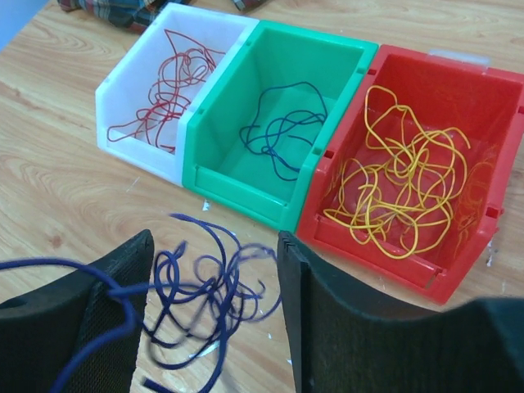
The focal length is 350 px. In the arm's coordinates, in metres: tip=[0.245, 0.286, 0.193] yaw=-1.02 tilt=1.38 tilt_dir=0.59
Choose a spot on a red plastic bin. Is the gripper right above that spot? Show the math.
Red plastic bin: at (468, 97)
Spot straight below the gripper: (269, 316)
Error right in the image ≈ 0.185 m
Error up in the image ≈ 0.158 m
Image right, in the arm's axes = (cos(yaw), sin(yaw)) = (cos(-1.02), sin(-1.02)) = (0.523, -0.852)
Image up, in the arm's axes = (-sin(yaw), cos(yaw)) = (0.852, 0.523)
Move = error right × image right + error up × image up = 0.185 × (0.523, -0.852) + 0.158 × (0.852, 0.523) = (0.231, -0.075) m
New position = tip + move = (0.245, 0.286) + (0.231, -0.075) = (0.476, 0.211) m
Length of the move = √(0.231² + (-0.075)²) = 0.243 m
Lined up (within 0.02 m)? 0.243 ≥ 0.02, so no
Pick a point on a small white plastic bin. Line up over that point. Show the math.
Small white plastic bin: at (128, 94)
Spot straight below the gripper: (269, 316)
Error right in the image ≈ -0.134 m
Error up in the image ≈ 0.227 m
Image right, in the arm's axes = (cos(yaw), sin(yaw)) = (cos(-1.02), sin(-1.02)) = (0.523, -0.852)
Image up, in the arm's axes = (-sin(yaw), cos(yaw)) = (0.852, 0.523)
Move = error right × image right + error up × image up = -0.134 × (0.523, -0.852) + 0.227 × (0.852, 0.523) = (0.123, 0.233) m
New position = tip + move = (0.245, 0.286) + (0.123, 0.233) = (0.368, 0.519) m
Length of the move = √(0.123² + 0.233²) = 0.263 m
Lined up to begin with (within 0.02 m)? 0.263 ≥ 0.02, so no
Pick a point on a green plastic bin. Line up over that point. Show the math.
Green plastic bin: at (290, 55)
Spot straight below the gripper: (269, 316)
Error right in the image ≈ 0.043 m
Error up in the image ≈ 0.244 m
Image right, in the arm's axes = (cos(yaw), sin(yaw)) = (cos(-1.02), sin(-1.02)) = (0.523, -0.852)
Image up, in the arm's axes = (-sin(yaw), cos(yaw)) = (0.852, 0.523)
Move = error right × image right + error up × image up = 0.043 × (0.523, -0.852) + 0.244 × (0.852, 0.523) = (0.230, 0.091) m
New position = tip + move = (0.245, 0.286) + (0.230, 0.091) = (0.475, 0.377) m
Length of the move = √(0.230² + 0.091²) = 0.247 m
Lined up to begin with (within 0.02 m)? 0.247 ≥ 0.02, so no
